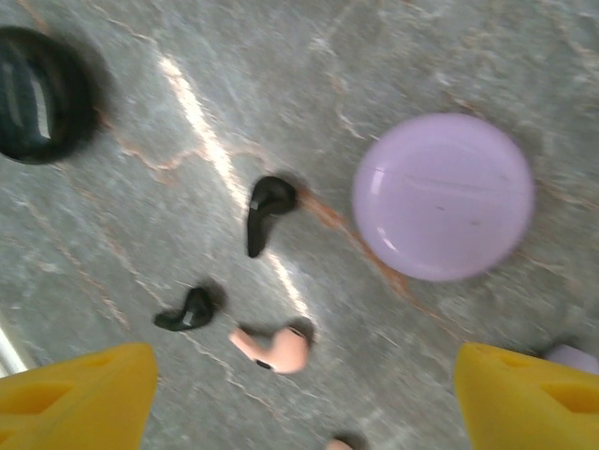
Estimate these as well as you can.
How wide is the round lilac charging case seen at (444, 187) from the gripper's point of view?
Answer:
About 49 millimetres
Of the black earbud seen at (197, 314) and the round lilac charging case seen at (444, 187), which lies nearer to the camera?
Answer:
The round lilac charging case
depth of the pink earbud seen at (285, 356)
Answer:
About 137 millimetres
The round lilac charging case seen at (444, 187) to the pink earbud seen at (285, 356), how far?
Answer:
About 83 millimetres
